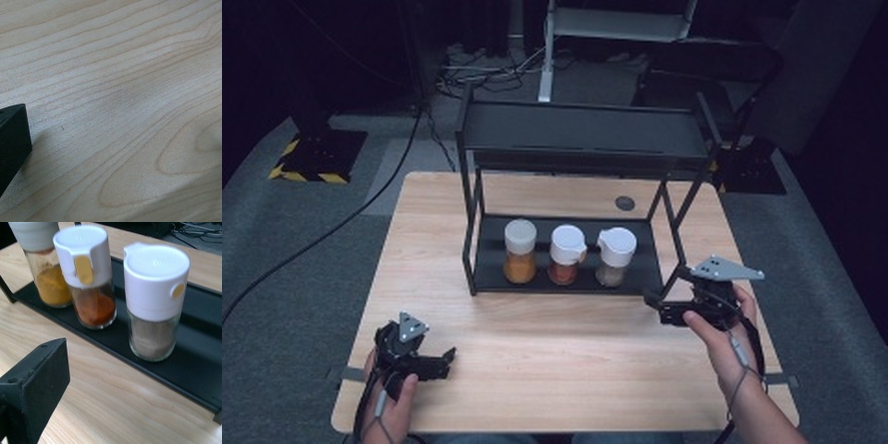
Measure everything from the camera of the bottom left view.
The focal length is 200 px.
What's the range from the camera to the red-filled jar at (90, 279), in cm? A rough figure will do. 22 centimetres
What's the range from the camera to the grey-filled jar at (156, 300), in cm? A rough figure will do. 18 centimetres
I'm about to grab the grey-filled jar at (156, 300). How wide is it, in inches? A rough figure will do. 2 inches
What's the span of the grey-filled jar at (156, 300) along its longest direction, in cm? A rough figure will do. 13 centimetres
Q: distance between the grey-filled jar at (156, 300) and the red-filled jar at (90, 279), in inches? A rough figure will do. 3 inches
